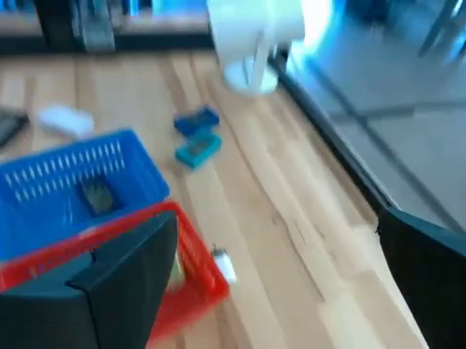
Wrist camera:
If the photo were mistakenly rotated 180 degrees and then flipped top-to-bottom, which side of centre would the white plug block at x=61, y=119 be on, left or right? right
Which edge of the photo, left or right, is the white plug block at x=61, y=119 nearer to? left
